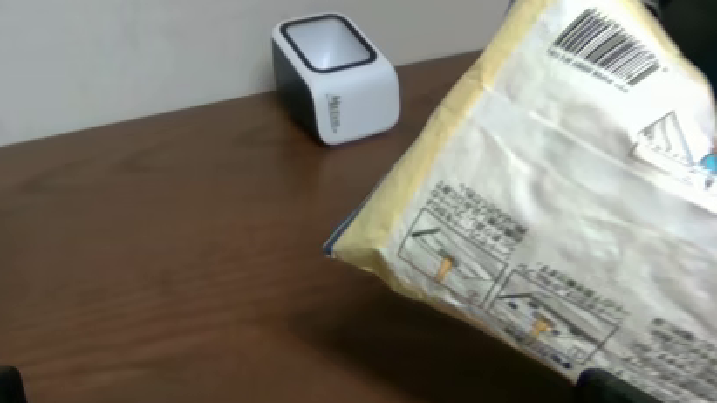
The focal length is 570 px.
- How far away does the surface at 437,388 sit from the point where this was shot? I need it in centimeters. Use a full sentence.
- The camera sees the surface at 437,388 at a depth of 29.8 cm.
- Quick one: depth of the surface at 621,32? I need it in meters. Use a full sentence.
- From the viewpoint of this photo, the surface at 621,32 is 0.174 m away.
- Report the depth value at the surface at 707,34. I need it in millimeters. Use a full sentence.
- The estimated depth of the surface at 707,34 from the camera is 215 mm.
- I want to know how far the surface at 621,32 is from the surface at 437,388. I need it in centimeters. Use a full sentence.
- The Euclidean distance from the surface at 621,32 to the surface at 437,388 measures 19.5 cm.
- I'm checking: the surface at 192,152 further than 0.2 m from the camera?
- Yes.
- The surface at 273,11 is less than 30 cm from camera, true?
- No.
